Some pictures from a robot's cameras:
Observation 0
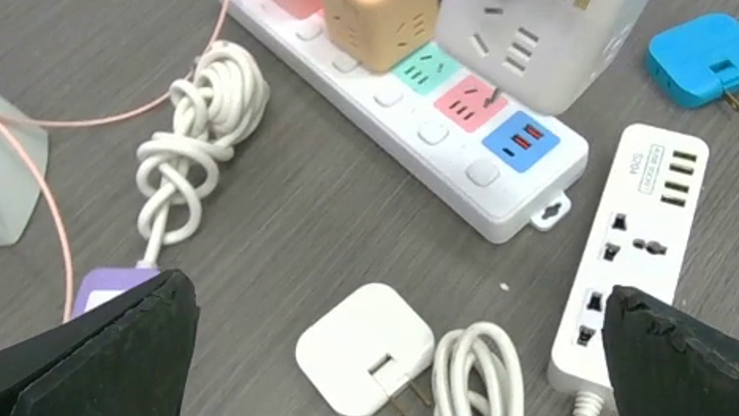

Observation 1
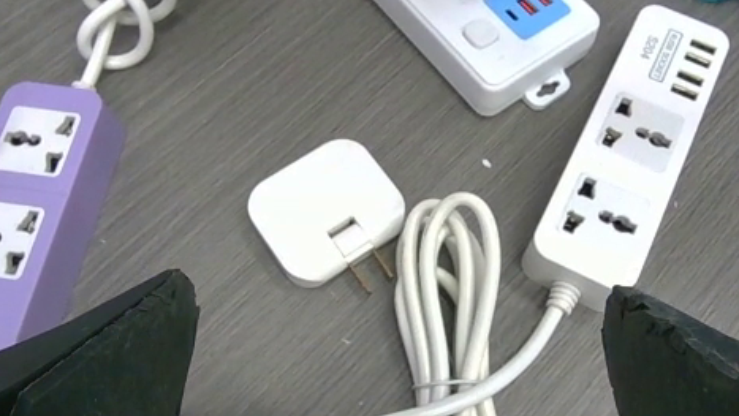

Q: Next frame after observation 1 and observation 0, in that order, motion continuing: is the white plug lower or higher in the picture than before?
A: lower
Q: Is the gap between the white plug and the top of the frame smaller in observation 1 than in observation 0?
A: yes
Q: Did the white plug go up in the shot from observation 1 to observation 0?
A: no
